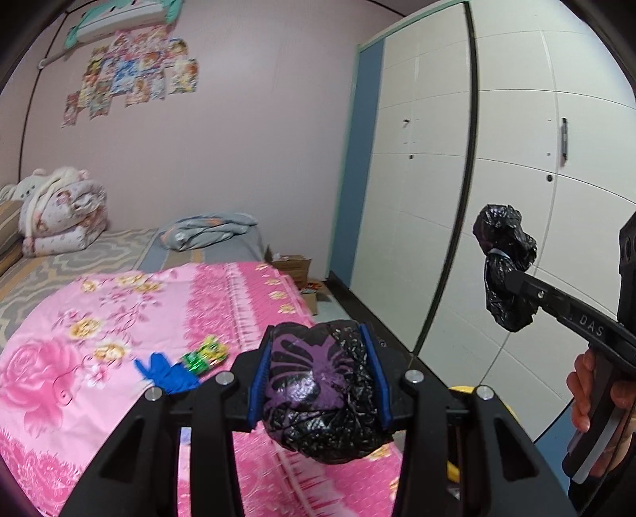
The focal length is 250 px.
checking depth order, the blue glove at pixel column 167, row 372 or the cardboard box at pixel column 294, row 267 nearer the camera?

The blue glove

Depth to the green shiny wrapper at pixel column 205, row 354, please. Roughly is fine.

40 cm

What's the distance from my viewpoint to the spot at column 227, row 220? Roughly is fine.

137 cm

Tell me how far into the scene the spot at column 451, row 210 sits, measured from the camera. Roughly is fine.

90 cm

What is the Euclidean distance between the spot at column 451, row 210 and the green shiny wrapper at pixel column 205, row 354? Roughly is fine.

101 cm

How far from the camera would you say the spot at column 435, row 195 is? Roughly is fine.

98 cm

